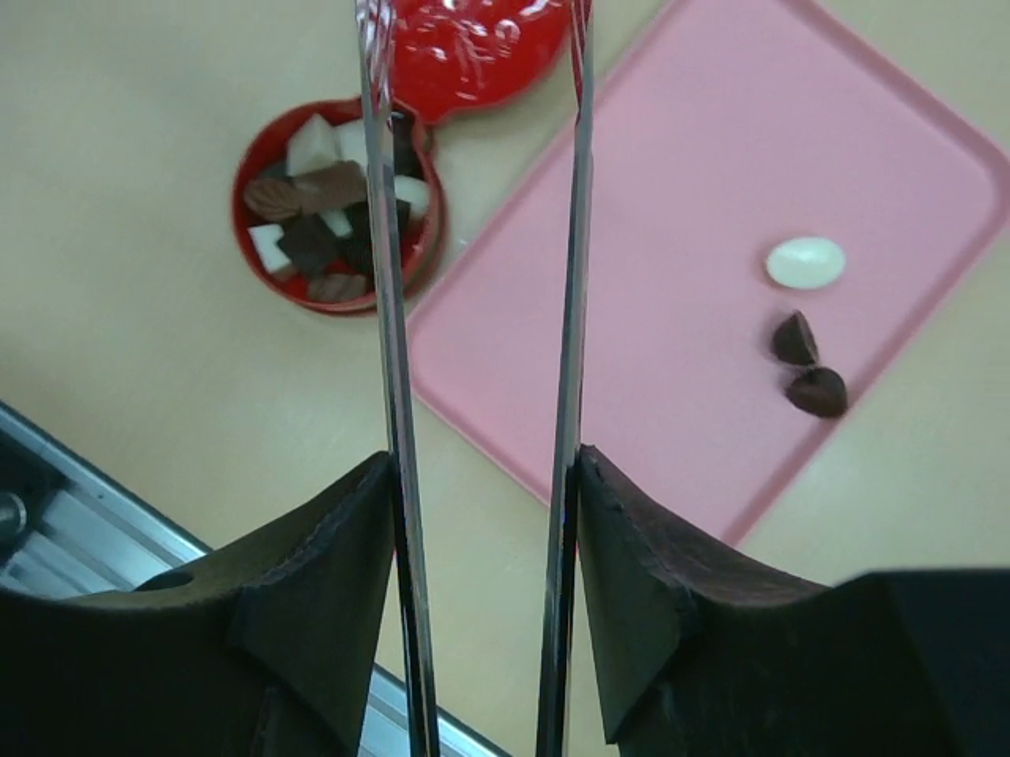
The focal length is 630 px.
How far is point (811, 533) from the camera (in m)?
0.345
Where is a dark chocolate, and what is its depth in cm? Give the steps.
Location: (818, 393)
Edges: (801, 374), (842, 415)
Span in pixels = √((842 − 801)² + (415 − 374)²) = 58 px
Real span ≈ 3.0 cm
Depth = focal length × real span ÷ span in pixels = 630 × 3.0 ÷ 58 = 32.6 cm
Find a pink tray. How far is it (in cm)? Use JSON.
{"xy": [755, 126], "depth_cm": 34.7}
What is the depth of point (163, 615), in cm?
4.9
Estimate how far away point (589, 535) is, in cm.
12.0
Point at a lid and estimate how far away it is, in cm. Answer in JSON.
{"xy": [467, 54], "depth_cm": 33.0}
